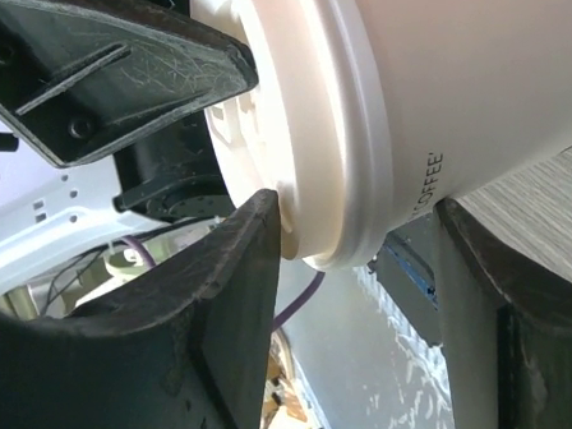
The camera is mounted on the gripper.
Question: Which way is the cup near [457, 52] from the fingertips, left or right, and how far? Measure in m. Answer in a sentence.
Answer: The side offset from the fingertips to the cup near [457, 52] works out to 0.022 metres to the right.

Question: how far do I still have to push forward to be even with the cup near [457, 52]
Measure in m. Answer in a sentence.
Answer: The along-axis distance from the fingertips to the cup near [457, 52] works out to 0.010 metres.

